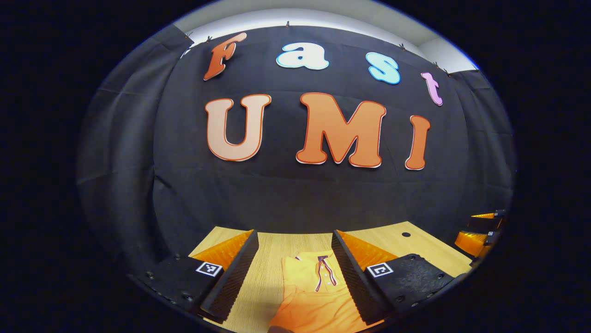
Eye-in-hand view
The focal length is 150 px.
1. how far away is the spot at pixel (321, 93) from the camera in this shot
51.8 centimetres
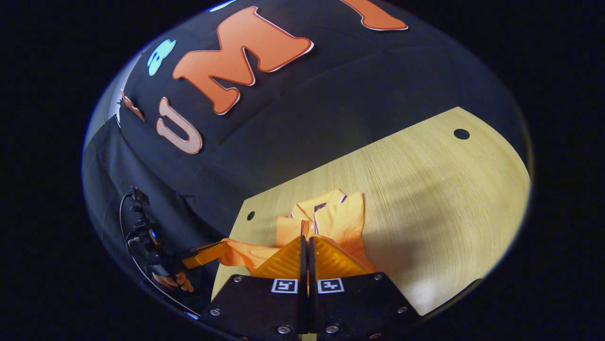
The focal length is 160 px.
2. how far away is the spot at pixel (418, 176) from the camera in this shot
27.7 centimetres
